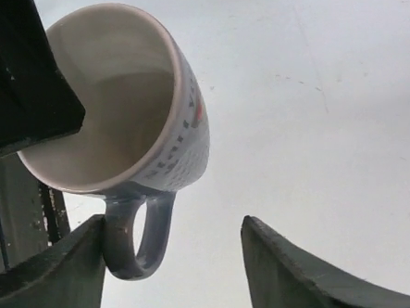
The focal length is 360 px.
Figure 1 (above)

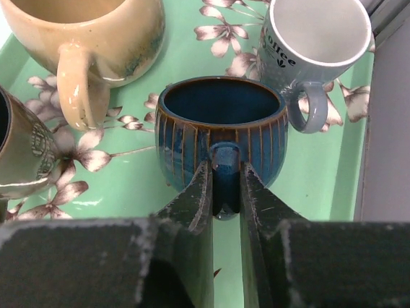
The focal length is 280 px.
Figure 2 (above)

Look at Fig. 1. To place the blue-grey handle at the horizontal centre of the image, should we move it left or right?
right
